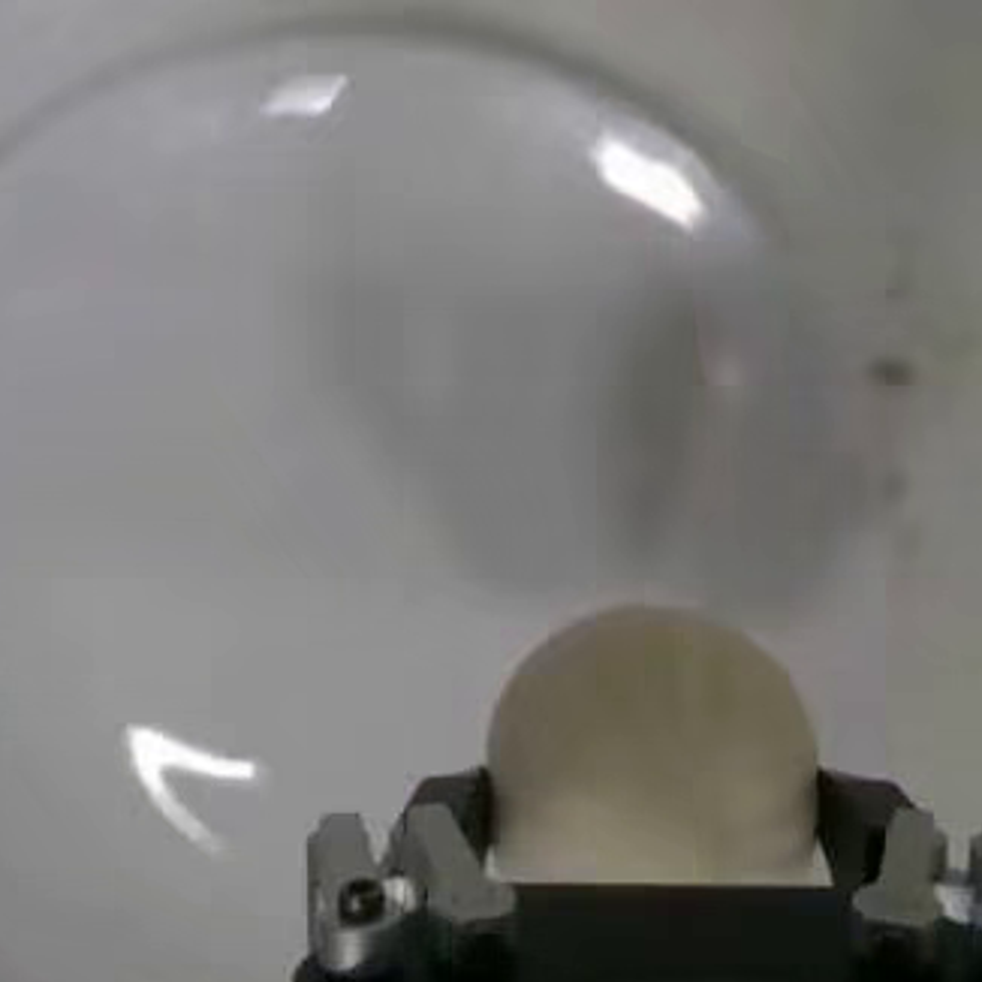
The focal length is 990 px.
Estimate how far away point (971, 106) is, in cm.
32.7
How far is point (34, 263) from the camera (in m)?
0.276
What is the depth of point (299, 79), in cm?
27.9
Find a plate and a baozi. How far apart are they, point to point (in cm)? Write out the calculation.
Plate: at (85, 540), depth ≈ 28.9 cm
Baozi: at (649, 745), depth ≈ 20.9 cm
Gap across the image ≈ 16.9 cm
Depth gap = 28.9 − 20.9 = 8.0 cm
Total distance = √(gap across the image² + depth gap²) = √(16.9² + 8.0²) = 18.7 cm
